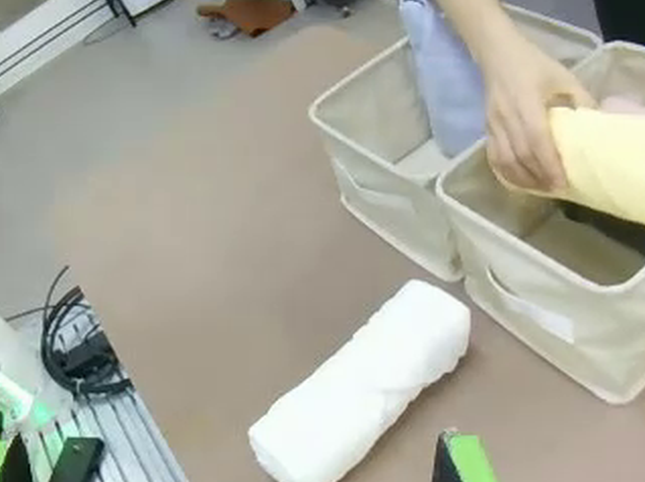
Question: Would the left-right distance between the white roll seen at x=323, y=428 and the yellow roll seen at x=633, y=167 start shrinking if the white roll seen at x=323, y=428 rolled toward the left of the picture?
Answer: no

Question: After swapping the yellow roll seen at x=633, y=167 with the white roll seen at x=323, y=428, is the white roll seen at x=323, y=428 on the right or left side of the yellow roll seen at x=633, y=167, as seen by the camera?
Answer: right

